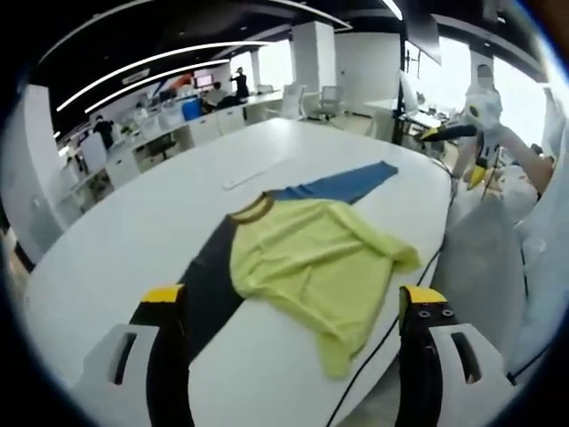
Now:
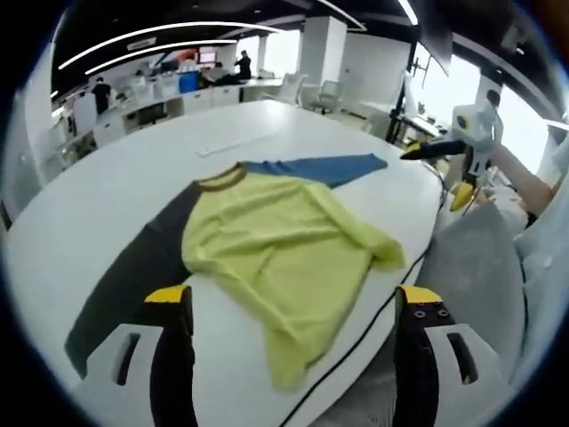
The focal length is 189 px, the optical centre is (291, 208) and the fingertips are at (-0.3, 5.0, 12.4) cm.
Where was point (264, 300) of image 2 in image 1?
[311, 312]
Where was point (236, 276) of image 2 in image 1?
[285, 296]
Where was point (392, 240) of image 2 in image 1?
[409, 247]
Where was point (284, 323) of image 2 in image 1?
[330, 327]
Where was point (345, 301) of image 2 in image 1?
[376, 301]
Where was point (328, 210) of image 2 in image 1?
[351, 226]
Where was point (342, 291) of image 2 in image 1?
[373, 294]
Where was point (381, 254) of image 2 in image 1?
[401, 259]
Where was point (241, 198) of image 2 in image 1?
[275, 227]
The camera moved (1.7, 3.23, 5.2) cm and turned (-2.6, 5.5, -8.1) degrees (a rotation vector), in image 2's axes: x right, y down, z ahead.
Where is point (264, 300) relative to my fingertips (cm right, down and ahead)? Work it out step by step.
In image 1: (311, 312)
Lens distortion: too large to triangulate
Depth by eye ~ 19.7 cm
Right of the camera ~ -3.2 cm
Down from the camera ~ 10.6 cm
Offset = (right, down, depth) - fingertips = (-3.2, 10.6, 19.7) - (-0.3, 5.0, 12.4) = (-2.9, 5.6, 7.3) cm
Is that point where the fingertips would close? no
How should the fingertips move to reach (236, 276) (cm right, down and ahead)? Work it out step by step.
In image 1: (285, 296)
Lens distortion: too large to triangulate
Depth by eye ~ 20.3 cm
Right of the camera ~ -6.5 cm
Down from the camera ~ 7.9 cm
Offset = (right, down, depth) - fingertips = (-6.5, 7.9, 20.3) - (-0.3, 5.0, 12.4) = (-6.2, 2.9, 7.9) cm
Is that point where the fingertips would close? no
